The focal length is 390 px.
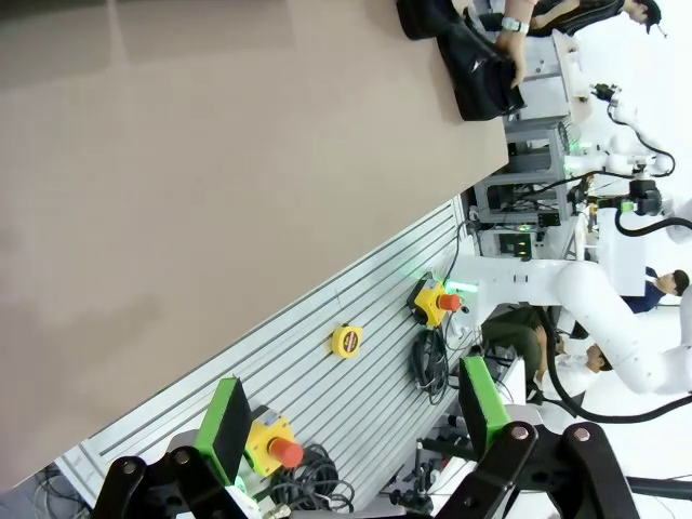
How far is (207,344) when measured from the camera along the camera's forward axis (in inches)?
14.43

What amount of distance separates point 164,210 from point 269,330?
1.024ft

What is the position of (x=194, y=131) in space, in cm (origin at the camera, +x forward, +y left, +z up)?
(34.4, 14.9, 12.9)

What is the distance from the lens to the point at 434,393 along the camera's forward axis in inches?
35.88

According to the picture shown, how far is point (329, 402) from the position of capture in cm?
70.2

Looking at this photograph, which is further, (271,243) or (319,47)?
(319,47)

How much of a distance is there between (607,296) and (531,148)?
228.1 cm

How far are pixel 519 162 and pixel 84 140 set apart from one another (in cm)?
288.4

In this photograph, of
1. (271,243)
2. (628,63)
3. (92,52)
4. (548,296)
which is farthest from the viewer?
(628,63)

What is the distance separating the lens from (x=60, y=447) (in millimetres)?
249

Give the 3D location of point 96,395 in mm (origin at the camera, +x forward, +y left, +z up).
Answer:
(281, 220, -113)

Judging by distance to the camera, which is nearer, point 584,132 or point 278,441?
point 278,441

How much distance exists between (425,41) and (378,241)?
1.341 feet

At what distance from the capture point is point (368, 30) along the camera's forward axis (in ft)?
1.727

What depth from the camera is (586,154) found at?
256.0 cm

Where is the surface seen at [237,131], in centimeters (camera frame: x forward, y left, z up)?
(38.0, 11.5, 13.9)

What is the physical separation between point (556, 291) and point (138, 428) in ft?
2.774

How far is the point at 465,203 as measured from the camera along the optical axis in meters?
2.804

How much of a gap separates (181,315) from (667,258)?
3.647 m

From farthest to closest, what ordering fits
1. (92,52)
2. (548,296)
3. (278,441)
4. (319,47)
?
(548,296) > (278,441) > (319,47) > (92,52)

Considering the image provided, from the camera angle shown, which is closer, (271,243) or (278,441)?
(271,243)

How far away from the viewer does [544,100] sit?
8.900 ft

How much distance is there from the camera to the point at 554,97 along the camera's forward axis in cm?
265.4
